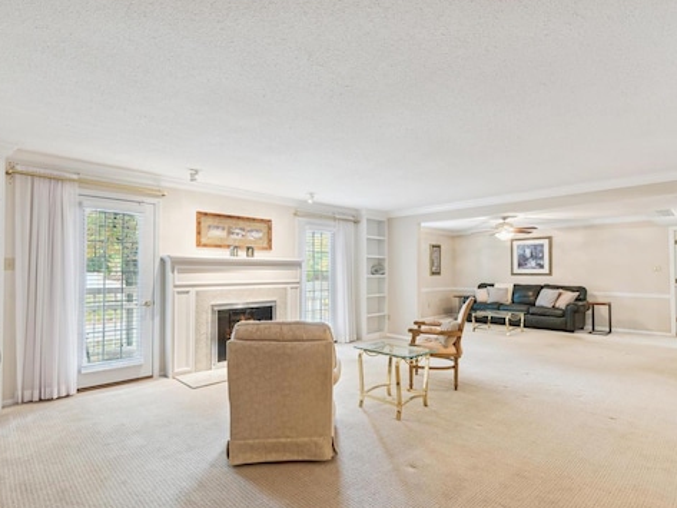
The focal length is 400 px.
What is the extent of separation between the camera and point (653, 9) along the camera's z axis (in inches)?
67.2

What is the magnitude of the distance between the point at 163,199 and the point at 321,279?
276cm

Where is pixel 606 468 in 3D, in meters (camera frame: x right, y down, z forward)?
(1.68, 1.35, 2.49)

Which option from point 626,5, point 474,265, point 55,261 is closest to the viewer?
point 626,5

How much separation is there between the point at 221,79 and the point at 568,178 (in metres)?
4.10

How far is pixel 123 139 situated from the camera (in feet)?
11.5

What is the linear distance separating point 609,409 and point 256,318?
409 cm

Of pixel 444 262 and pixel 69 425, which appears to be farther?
pixel 444 262

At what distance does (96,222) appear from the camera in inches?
174

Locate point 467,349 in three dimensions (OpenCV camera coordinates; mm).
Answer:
(1993, 1486, 6192)

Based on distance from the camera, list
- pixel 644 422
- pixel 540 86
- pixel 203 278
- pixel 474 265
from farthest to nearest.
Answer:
pixel 474 265 > pixel 203 278 > pixel 644 422 > pixel 540 86

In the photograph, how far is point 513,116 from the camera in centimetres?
289

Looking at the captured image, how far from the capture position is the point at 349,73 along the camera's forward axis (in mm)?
2296

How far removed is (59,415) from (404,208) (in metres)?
5.49

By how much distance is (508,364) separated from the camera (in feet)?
17.1

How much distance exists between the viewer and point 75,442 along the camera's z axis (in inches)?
117

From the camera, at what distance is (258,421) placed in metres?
2.65

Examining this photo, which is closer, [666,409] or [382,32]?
[382,32]

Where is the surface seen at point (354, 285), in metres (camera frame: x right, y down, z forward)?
(0.28, 0.56, 7.16)

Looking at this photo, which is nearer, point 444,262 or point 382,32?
point 382,32

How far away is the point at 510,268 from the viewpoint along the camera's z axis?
9.59 metres

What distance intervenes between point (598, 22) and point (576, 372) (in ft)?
13.7

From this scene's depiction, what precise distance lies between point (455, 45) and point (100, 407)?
4076mm
